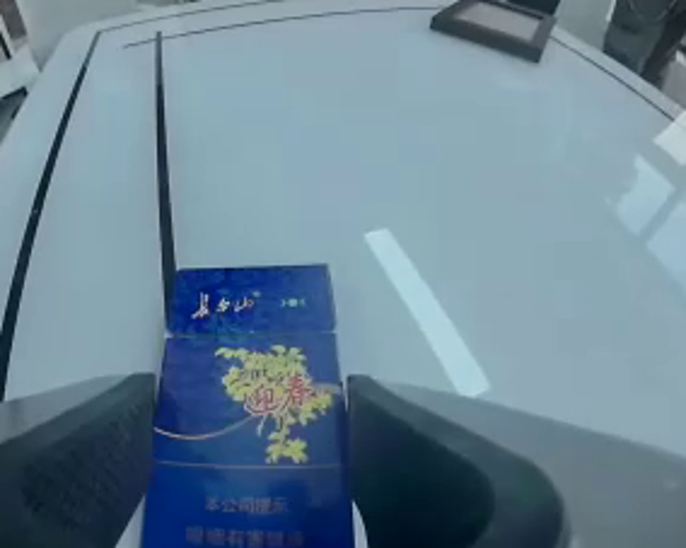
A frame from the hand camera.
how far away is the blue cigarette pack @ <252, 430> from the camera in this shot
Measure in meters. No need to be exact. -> 0.10 m from the camera.
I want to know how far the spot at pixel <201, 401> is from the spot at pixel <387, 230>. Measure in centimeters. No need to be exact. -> The distance is about 11 cm.
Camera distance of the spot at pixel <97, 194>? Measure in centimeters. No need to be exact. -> Estimated at 17 cm.
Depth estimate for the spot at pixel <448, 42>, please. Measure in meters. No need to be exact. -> It's roughly 0.32 m from the lens.
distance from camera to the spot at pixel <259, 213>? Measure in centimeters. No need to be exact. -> It's 17 cm away.
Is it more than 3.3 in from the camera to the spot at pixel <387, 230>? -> Yes
